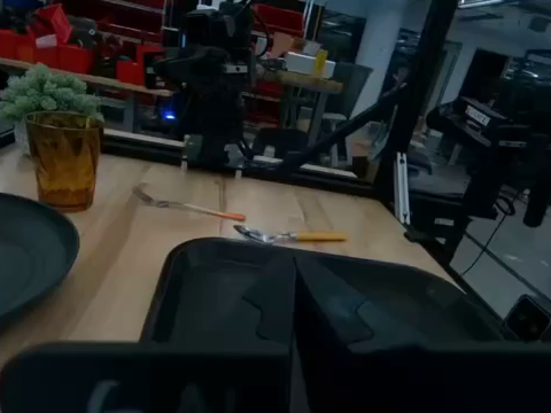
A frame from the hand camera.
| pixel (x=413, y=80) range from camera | 0.72 m. |
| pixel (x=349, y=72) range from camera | 2.37 m. |
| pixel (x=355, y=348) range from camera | 0.06 m. |
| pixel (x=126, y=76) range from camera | 1.99 m. |
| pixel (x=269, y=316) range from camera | 0.07 m. |
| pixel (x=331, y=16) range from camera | 4.74 m. |
